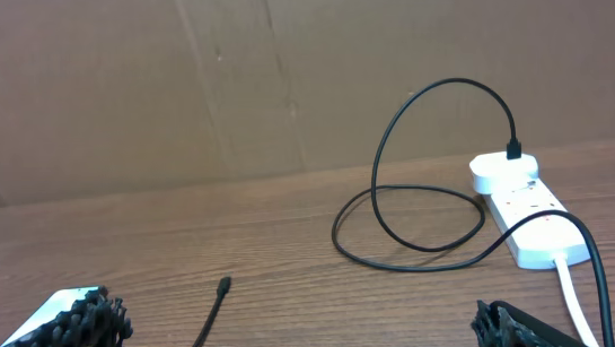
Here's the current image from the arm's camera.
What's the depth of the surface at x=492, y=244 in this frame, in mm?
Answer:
367 millimeters.
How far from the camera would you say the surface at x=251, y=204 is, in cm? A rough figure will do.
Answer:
59 centimeters.
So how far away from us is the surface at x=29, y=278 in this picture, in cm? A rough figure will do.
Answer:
52 centimeters.
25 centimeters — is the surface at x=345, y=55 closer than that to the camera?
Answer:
Nope.
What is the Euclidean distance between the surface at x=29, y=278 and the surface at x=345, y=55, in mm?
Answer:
567 millimeters.
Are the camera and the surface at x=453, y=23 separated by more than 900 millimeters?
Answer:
Nope.
